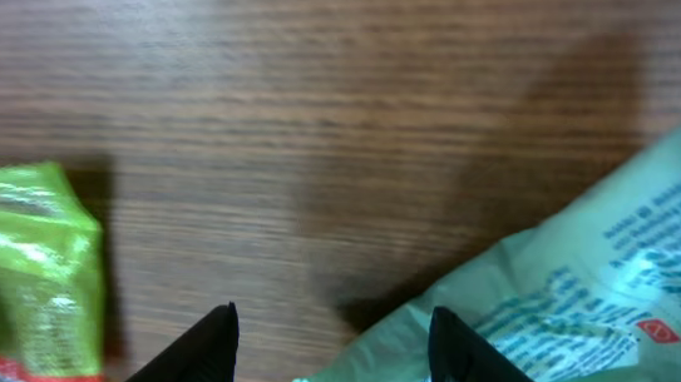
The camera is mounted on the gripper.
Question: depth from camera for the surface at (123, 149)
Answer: 0.11 meters

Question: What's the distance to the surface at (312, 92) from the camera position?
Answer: 0.10 meters

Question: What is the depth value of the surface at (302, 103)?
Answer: 0.10 meters

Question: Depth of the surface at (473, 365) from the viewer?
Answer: 0.07 meters

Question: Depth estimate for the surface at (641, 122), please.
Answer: 0.09 meters

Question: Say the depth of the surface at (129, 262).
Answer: 0.13 meters

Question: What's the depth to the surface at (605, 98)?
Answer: 0.09 meters

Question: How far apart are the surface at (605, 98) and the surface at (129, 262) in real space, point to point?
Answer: 0.14 meters

